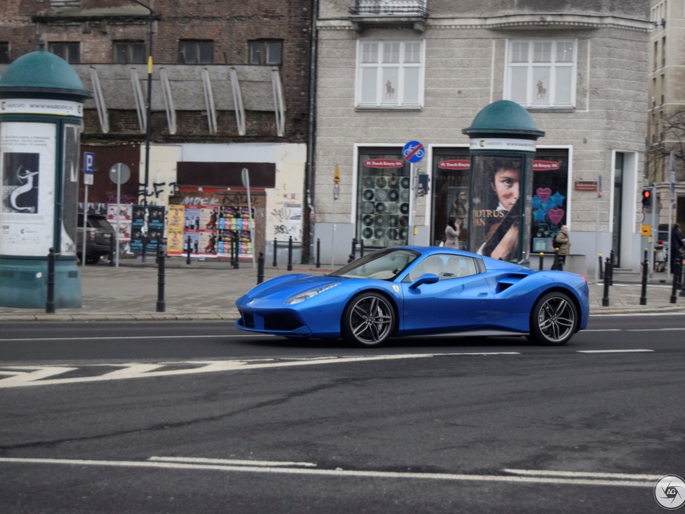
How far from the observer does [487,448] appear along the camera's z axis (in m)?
6.89

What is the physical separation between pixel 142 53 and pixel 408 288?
93.0 feet

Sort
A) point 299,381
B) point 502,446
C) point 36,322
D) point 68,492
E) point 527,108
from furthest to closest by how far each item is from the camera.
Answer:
point 527,108 > point 36,322 > point 299,381 > point 502,446 > point 68,492

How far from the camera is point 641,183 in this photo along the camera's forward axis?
118ft

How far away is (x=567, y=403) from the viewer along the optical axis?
8.73 metres

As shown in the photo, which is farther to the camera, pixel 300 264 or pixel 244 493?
pixel 300 264

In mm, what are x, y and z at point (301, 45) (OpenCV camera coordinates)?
(-1419, -7327, 37117)

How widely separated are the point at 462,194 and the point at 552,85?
4609mm

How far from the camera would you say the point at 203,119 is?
124 ft

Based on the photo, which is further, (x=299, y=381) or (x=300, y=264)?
(x=300, y=264)

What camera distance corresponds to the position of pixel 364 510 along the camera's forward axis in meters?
5.34

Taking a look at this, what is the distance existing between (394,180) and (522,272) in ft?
76.3

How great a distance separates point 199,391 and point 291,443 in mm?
2131

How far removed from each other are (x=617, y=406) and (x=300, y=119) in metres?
29.3

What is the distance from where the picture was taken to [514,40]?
35.2m

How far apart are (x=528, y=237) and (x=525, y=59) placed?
568 inches

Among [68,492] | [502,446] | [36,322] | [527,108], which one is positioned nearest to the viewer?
[68,492]

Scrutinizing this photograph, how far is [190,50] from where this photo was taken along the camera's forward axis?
38266mm

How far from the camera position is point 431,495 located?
5646mm

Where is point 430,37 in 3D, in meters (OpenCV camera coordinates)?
(2.94, -7.36, 35.78)

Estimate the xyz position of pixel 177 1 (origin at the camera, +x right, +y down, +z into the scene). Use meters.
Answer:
(-5.84, -9.04, 37.96)

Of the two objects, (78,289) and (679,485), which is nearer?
(679,485)

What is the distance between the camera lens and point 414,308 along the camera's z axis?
12.5 metres
